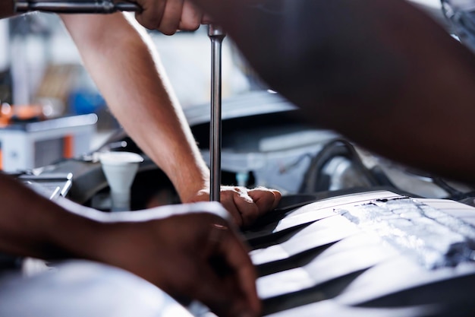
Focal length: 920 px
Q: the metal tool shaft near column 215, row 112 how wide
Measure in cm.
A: 1.5
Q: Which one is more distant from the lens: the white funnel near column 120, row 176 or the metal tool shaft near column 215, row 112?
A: white funnel
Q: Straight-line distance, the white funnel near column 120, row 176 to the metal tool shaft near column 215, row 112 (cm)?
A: 42.2
